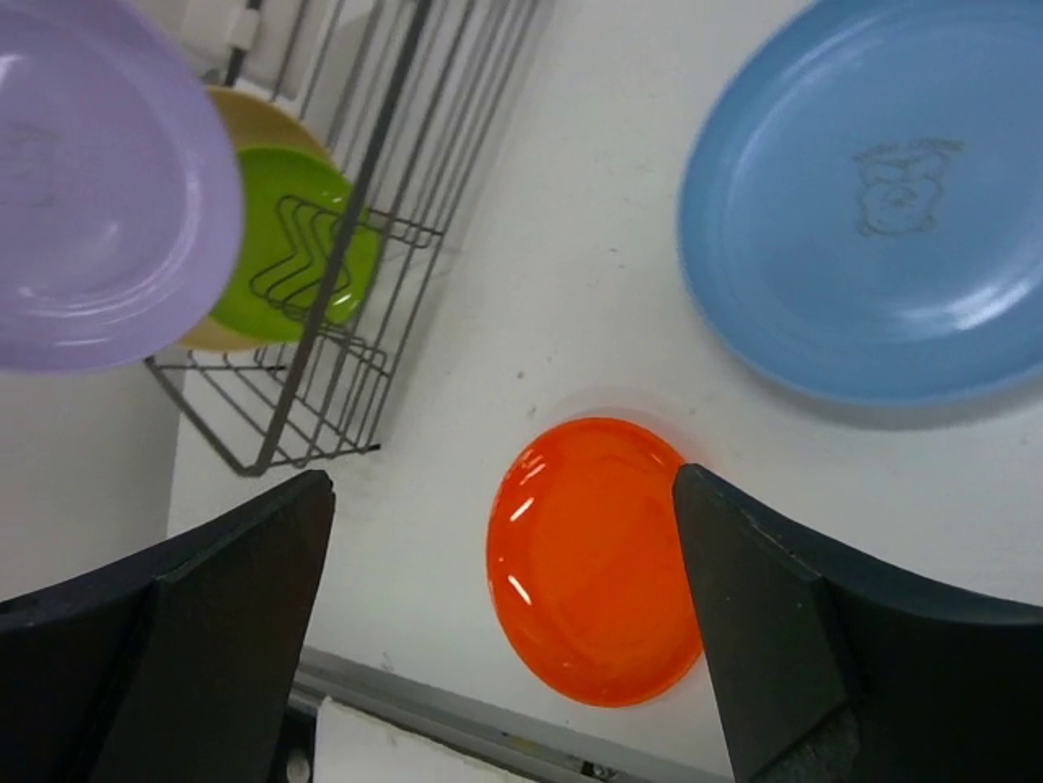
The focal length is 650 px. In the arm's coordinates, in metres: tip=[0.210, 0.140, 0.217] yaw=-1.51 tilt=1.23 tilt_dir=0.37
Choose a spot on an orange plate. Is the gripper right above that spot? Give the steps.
Orange plate: at (590, 555)
Spot straight below the gripper: (794, 514)
Offset right in the picture ≈ -0.111 m
Offset up in the picture ≈ -0.017 m
Picture right, in the arm's axes = (cos(yaw), sin(yaw)) = (cos(-1.51), sin(-1.51)) = (0.061, -0.998)
Picture up, in the arm's axes = (-sin(yaw), cos(yaw)) = (0.998, 0.061)
Move = offset right * picture right + offset up * picture up = -0.111 * (0.061, -0.998) + (-0.017) * (0.998, 0.061) = (-0.024, 0.110) m
Target = tip + move = (0.210, 0.140) + (-0.024, 0.110) = (0.186, 0.250) m
Distance to move = sqrt((-0.024)^2 + 0.110^2) = 0.113 m
Lined up (within 0.02 m)? 0.113 >= 0.02, so no
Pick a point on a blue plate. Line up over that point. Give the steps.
Blue plate: at (880, 212)
Spot straight below the gripper: (794, 514)
Offset right in the picture ≈ 0.055 m
Offset up in the picture ≈ 0.131 m
Picture right, in the arm's axes = (cos(yaw), sin(yaw)) = (cos(-1.51), sin(-1.51)) = (0.061, -0.998)
Picture up, in the arm's axes = (-sin(yaw), cos(yaw)) = (0.998, 0.061)
Move = offset right * picture right + offset up * picture up = 0.055 * (0.061, -0.998) + 0.131 * (0.998, 0.061) = (0.134, -0.047) m
Target = tip + move = (0.210, 0.140) + (0.134, -0.047) = (0.344, 0.093) m
Distance to move = sqrt(0.134^2 + (-0.047)^2) = 0.142 m
Lined up already (within 0.02 m)? 0.142 >= 0.02, so no
